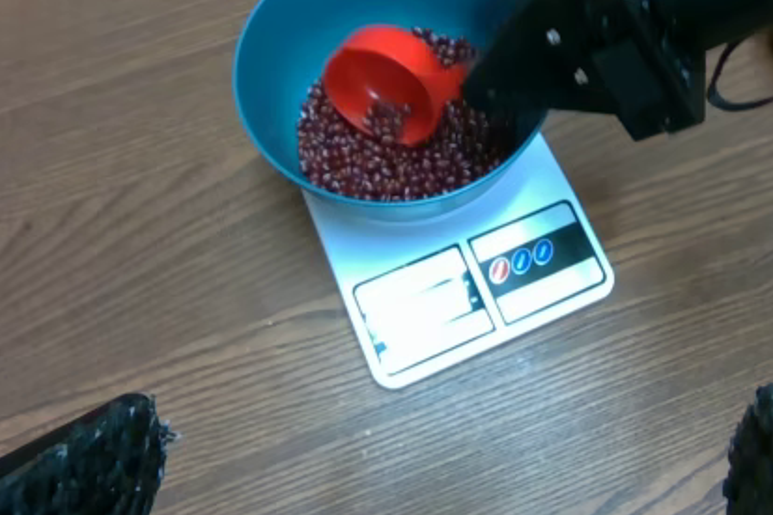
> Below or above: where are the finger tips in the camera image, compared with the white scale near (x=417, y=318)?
below
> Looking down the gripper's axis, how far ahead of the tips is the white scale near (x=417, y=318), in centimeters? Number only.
21.6
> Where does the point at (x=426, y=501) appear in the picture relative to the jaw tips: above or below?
below
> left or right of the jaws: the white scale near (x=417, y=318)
left
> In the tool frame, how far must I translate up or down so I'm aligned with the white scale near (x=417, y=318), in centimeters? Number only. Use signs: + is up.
-13.3
